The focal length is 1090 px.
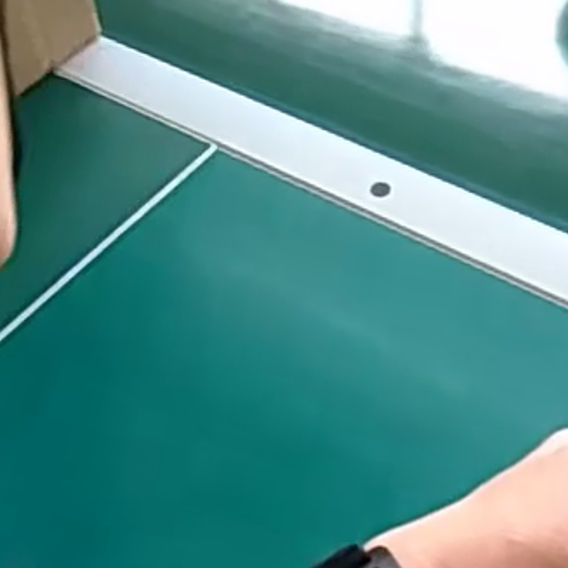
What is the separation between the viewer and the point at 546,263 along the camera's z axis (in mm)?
508

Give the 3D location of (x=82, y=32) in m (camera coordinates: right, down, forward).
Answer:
(-0.122, -0.153, 0.664)

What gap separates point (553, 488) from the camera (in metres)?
0.37

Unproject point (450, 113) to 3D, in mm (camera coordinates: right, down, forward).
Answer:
(95, -97, 613)

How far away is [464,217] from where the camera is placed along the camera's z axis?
53.6 cm

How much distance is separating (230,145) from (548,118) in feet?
0.57

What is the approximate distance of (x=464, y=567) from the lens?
0.34 metres

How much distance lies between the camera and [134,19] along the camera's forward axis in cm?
243.2

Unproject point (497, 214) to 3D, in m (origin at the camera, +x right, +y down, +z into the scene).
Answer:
(0.107, -0.035, 0.539)

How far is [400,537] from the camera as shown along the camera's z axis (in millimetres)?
357

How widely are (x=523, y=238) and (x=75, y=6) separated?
0.31 meters

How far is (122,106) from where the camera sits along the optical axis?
2.090 feet

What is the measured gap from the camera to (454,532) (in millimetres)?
356

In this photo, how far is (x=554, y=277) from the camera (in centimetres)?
50.2
